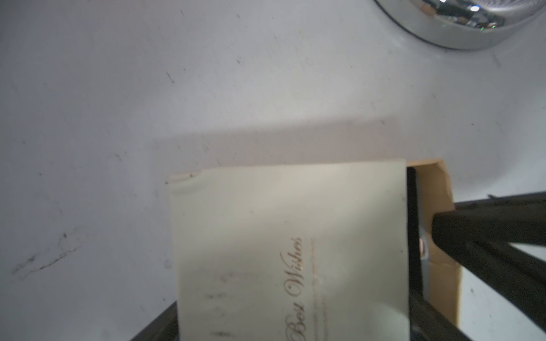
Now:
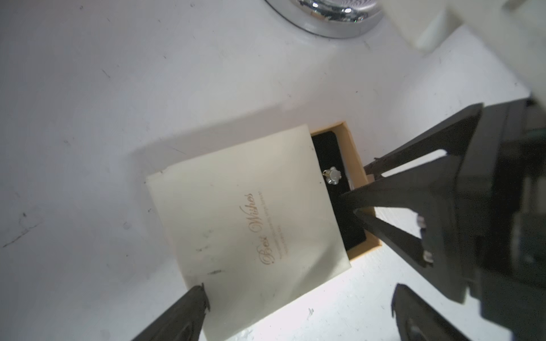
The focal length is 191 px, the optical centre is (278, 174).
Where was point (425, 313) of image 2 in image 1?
on the gripper
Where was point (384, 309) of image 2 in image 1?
out of view
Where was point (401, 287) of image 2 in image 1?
moved
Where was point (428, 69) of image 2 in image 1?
out of view
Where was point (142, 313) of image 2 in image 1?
out of view
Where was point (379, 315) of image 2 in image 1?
out of view
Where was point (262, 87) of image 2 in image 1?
[350, 107]
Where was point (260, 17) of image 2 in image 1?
[359, 15]
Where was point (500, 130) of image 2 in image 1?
out of view
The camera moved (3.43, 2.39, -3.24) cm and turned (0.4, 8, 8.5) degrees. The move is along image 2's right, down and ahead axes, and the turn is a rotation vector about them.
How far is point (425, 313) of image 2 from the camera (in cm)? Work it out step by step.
Same point in image 1: it moves with the camera, so can't triangulate
Estimated depth ≈ 7.0 cm
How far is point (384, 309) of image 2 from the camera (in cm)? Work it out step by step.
Same point in image 1: out of view, so can't triangulate
Estimated depth ≈ 17.5 cm
